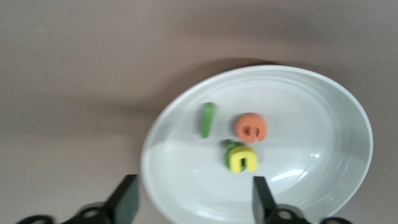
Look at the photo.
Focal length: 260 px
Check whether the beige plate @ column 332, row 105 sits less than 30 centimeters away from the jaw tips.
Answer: Yes.
